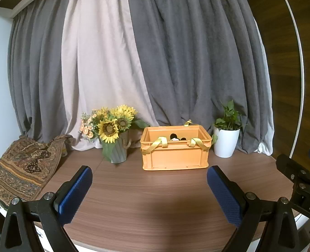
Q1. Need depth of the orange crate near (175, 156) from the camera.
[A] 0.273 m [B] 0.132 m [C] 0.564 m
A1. C

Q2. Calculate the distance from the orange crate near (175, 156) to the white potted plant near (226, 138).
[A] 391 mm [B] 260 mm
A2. B

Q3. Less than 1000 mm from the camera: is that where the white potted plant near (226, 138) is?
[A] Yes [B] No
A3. A

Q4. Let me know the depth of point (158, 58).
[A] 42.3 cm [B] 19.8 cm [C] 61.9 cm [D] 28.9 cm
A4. C

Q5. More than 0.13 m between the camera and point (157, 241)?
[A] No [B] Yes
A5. B

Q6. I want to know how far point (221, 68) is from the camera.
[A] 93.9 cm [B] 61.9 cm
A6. B

